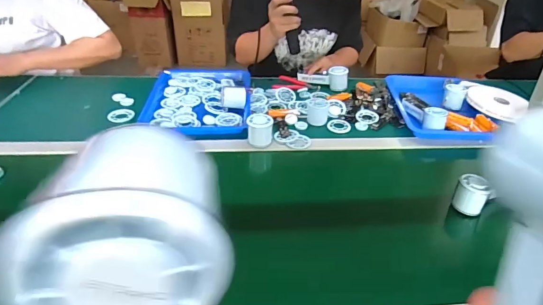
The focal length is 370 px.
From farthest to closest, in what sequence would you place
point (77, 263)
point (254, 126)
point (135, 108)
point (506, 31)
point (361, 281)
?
point (506, 31), point (135, 108), point (254, 126), point (361, 281), point (77, 263)

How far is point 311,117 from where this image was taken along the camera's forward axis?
0.918 meters

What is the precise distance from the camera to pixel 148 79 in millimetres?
1073

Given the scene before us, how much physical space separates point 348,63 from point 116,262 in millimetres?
1279

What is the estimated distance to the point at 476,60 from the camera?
7.536 feet

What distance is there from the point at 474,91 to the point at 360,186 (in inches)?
17.75

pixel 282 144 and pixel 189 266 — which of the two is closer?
pixel 189 266

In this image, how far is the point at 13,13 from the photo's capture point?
1.091 meters

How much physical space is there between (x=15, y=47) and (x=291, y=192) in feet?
2.876

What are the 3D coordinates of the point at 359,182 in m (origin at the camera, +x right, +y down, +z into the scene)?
(0.292, 0.098, 1.193)

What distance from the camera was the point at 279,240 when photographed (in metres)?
0.591

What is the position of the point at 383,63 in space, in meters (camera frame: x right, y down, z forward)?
(0.878, -0.694, 2.783)

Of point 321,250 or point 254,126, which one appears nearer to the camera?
point 321,250

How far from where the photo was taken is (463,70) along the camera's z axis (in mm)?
2342

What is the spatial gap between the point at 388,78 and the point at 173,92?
0.615 meters

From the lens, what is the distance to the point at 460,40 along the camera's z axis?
2390mm

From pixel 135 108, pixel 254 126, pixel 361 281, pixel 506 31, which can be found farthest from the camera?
pixel 506 31

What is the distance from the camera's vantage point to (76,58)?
1.145 metres

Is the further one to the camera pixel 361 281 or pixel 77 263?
pixel 361 281

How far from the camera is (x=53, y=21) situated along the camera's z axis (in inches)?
44.78

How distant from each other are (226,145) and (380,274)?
0.448 m

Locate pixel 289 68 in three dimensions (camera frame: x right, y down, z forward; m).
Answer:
(0.065, -0.289, 1.274)

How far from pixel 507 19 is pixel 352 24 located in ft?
1.715
